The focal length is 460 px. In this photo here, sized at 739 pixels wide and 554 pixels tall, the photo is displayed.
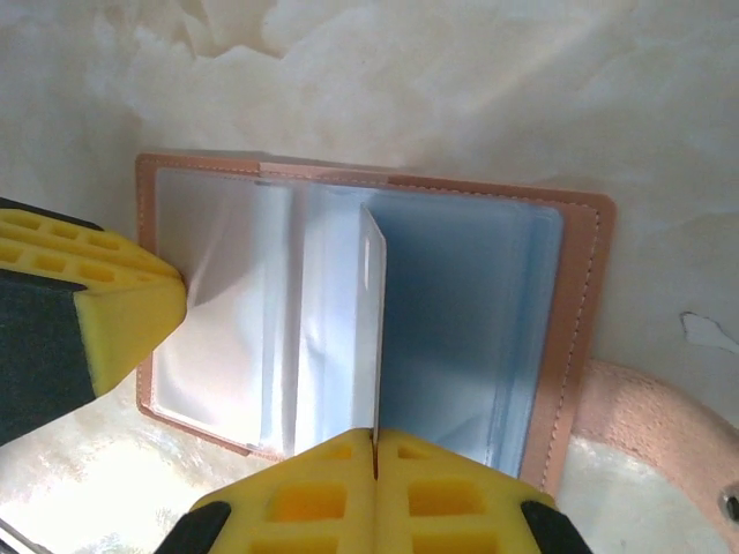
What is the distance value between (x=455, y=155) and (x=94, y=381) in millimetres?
121

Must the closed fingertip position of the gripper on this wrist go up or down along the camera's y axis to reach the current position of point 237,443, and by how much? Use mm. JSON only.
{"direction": "down", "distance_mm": 27}

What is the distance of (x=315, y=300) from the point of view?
0.478ft

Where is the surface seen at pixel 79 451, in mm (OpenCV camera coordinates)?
(-143, 84, 221)

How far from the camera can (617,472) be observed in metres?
0.12

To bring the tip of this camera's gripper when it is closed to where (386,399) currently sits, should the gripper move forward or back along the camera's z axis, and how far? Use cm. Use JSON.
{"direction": "forward", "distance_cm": 4.6}

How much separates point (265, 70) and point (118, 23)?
0.07 m

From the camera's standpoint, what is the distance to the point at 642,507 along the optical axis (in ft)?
0.38

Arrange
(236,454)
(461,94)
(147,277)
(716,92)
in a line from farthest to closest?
(236,454) → (147,277) → (461,94) → (716,92)

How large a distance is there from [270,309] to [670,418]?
11.9cm

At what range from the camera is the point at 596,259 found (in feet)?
0.36

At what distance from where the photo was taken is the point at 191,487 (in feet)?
0.62

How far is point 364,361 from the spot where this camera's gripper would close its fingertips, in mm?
49

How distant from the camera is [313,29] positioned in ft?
0.43

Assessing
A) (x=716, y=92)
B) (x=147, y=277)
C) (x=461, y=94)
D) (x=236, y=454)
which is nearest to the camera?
(x=716, y=92)

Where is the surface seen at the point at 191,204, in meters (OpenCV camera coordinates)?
(-0.064, -0.028, 0.162)

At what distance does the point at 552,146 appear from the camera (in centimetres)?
11.1

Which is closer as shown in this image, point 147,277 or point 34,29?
point 147,277

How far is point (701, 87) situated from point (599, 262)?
42 mm

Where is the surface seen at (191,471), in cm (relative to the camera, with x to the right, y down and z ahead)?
(-7.5, 7.9, 18.8)

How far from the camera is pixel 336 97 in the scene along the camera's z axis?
13.2 cm

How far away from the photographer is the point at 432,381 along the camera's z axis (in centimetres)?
13.2

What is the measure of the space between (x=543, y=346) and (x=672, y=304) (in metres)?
0.03

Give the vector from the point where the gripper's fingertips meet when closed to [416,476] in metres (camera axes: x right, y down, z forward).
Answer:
(0.007, -0.005, -0.022)

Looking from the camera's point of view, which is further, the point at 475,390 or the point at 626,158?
the point at 475,390

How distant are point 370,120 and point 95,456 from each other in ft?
0.67

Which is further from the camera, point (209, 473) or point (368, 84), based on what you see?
point (209, 473)
